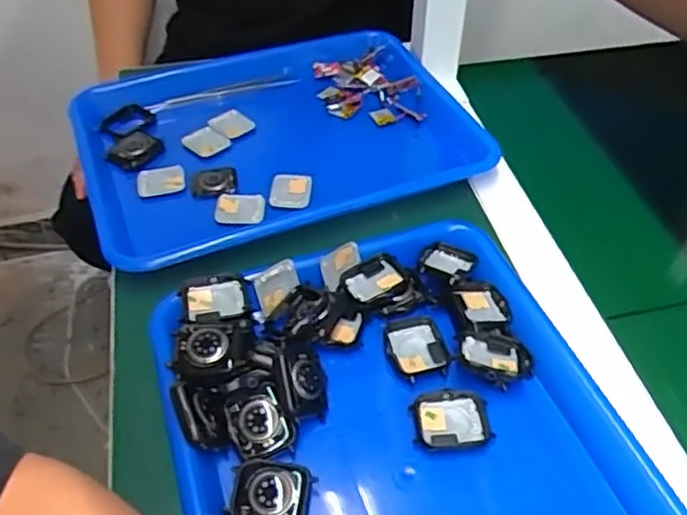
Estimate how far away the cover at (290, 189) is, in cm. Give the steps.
Edge pixels: (269, 192), (311, 192)
Real span ≈ 3.6 cm
Span in the image = 311 - 269 = 42 px
Focal length ≈ 650 px
Depth = focal length * real span / span in the image = 650 * 3.6 / 42 = 55.7 cm
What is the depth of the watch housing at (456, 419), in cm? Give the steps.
Edge pixels: (413, 419), (488, 419)
Real span ≈ 4.7 cm
Span in the image = 488 - 413 = 75 px
Depth = focal length * real span / span in the image = 650 * 4.7 / 75 = 40.7 cm
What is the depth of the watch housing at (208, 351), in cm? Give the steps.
Edge pixels: (170, 361), (239, 360)
Real span ≈ 4.3 cm
Span in the image = sqrt((239 - 170)^2 + (361 - 360)^2) = 69 px
Depth = focal length * real span / span in the image = 650 * 4.3 / 69 = 40.5 cm
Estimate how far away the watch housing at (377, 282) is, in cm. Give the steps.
Edge pixels: (349, 295), (400, 266)
Real span ≈ 4.3 cm
Span in the image = sqrt((400 - 349)^2 + (295 - 266)^2) = 59 px
Depth = focal length * real span / span in the image = 650 * 4.3 / 59 = 47.4 cm
